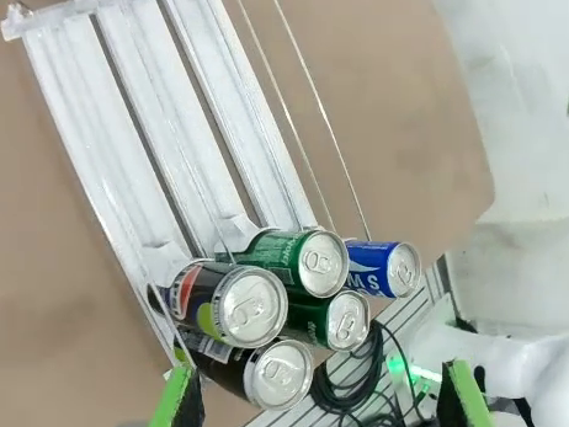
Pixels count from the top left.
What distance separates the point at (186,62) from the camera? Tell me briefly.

In camera coordinates, the point at (186,62) has a depth of 426mm.

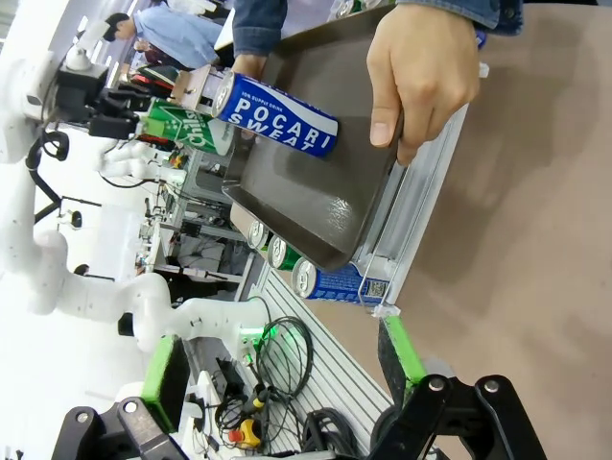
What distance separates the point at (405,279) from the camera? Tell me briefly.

In camera coordinates, the point at (405,279) has a depth of 468mm.

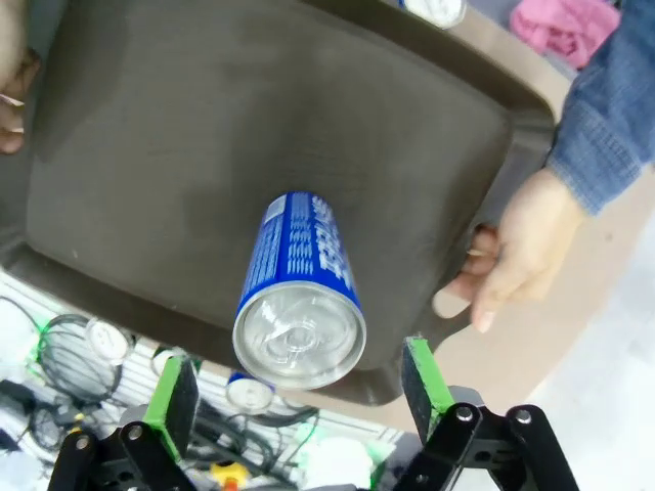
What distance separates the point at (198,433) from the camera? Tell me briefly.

In camera coordinates, the point at (198,433) has a depth of 721mm.

